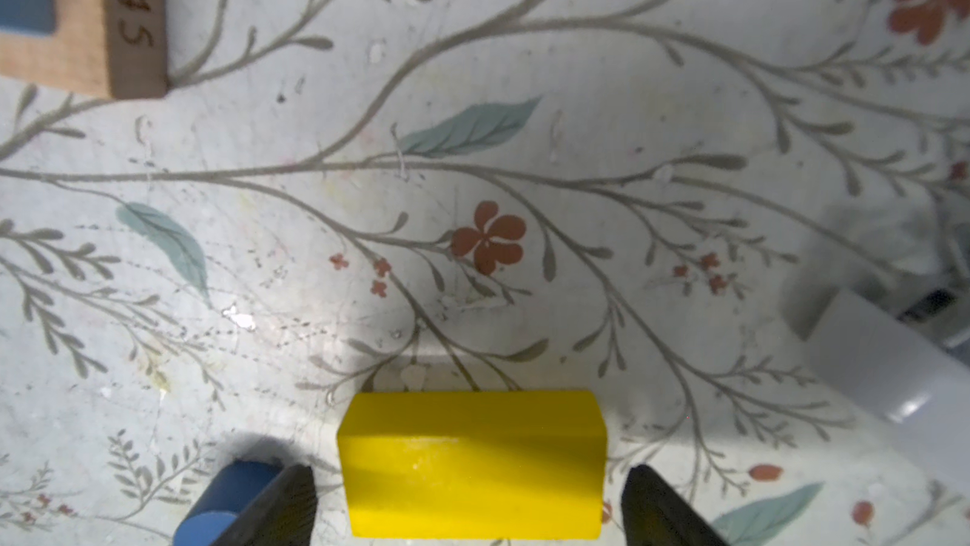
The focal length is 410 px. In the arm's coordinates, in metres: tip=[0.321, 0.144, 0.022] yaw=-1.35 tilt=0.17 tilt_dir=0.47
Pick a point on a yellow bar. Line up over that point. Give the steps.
Yellow bar: at (473, 464)
Spot straight below the gripper: (465, 486)
Gap right in the image ≈ 0.002 m
Gap up in the image ≈ 0.008 m
Image right, in the arm's axes = (cos(yaw), sin(yaw)) = (cos(-1.35), sin(-1.35)) = (0.219, -0.976)
Image up, in the arm's axes = (-sin(yaw), cos(yaw)) = (0.976, 0.219)
Move = gap right × image right + gap up × image up = 0.002 × (0.219, -0.976) + 0.008 × (0.976, 0.219) = (0.008, 0.000) m
Target = tip + move = (0.321, 0.144) + (0.008, 0.000) = (0.329, 0.144) m
Distance to move = √(0.008² + 0.000²) = 0.008 m
Lined up already (within 0.02 m)? 0.008 < 0.02, so yes
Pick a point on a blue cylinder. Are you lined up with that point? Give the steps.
Blue cylinder: at (216, 505)
Spot straight below the gripper: (465, 486)
Gap right in the image ≈ -0.062 m
Gap up in the image ≈ -0.010 m
Image right, in the arm's axes = (cos(yaw), sin(yaw)) = (cos(-1.35), sin(-1.35)) = (0.219, -0.976)
Image up, in the arm's axes = (-sin(yaw), cos(yaw)) = (0.976, 0.219)
Move = gap right × image right + gap up × image up = -0.062 × (0.219, -0.976) + (-0.010) × (0.976, 0.219) = (-0.023, 0.058) m
Target = tip + move = (0.321, 0.144) + (-0.023, 0.058) = (0.298, 0.202) m
Distance to move = √((-0.023)² + 0.058²) = 0.062 m
Lined up (within 0.02 m)? 0.062 ≥ 0.02, so no
